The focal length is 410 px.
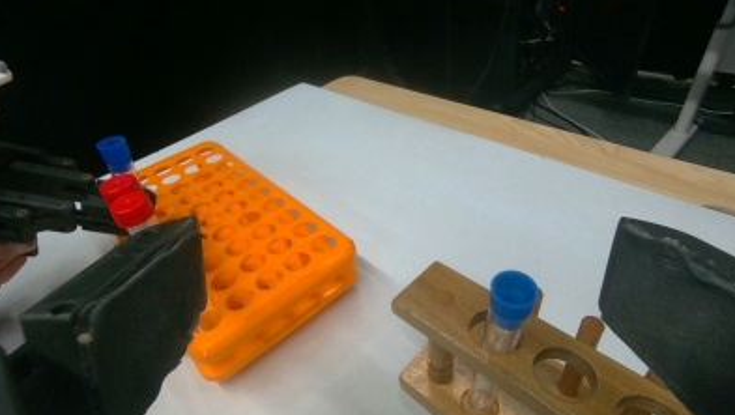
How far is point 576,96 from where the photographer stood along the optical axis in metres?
1.85

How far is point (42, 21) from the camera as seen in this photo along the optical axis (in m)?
0.80

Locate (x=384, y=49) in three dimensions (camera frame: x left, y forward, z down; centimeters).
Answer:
(-6.8, 165.3, -64.2)

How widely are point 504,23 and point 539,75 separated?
518mm

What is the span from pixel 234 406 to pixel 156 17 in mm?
1050

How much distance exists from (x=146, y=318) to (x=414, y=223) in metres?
0.31

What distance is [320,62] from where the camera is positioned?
1.57 meters

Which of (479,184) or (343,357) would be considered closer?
(343,357)

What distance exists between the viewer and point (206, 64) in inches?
45.33

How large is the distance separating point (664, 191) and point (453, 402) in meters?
0.31

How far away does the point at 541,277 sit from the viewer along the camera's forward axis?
30.0 centimetres

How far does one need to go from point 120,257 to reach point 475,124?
1.659 feet

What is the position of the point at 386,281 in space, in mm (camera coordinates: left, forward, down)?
(-14, 315, 57)

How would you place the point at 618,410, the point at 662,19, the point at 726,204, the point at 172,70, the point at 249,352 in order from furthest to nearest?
the point at 662,19 > the point at 172,70 > the point at 726,204 > the point at 249,352 > the point at 618,410

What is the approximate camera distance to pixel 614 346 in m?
0.25

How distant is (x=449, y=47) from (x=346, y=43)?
1.357 feet

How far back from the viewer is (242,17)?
47.66 inches

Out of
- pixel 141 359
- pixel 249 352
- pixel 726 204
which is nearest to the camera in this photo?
pixel 141 359

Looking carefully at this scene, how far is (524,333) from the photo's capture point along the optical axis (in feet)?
0.56

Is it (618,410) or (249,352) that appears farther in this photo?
(249,352)

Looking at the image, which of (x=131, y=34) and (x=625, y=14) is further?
(x=625, y=14)

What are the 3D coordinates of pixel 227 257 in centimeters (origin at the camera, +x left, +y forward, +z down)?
(9.8, 28.4, 3.5)

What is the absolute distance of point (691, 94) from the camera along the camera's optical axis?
138.9cm
